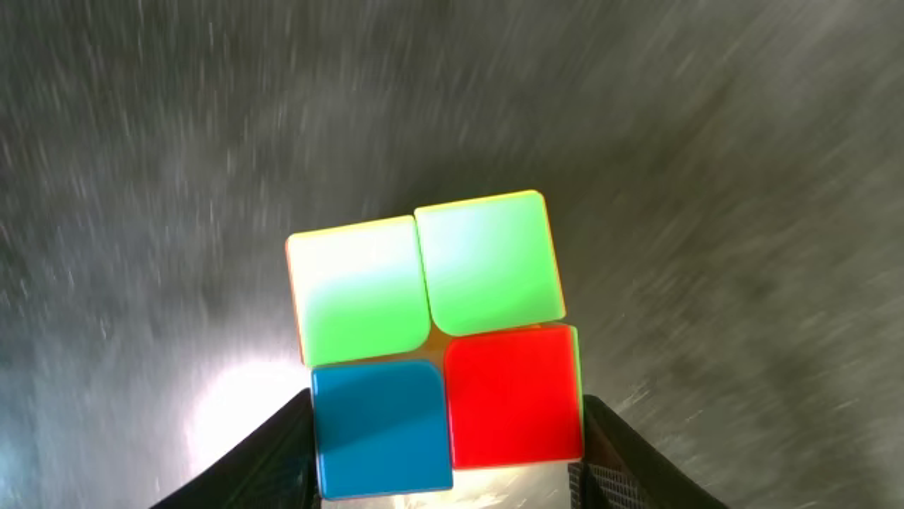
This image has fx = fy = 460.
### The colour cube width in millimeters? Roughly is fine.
47 millimeters.

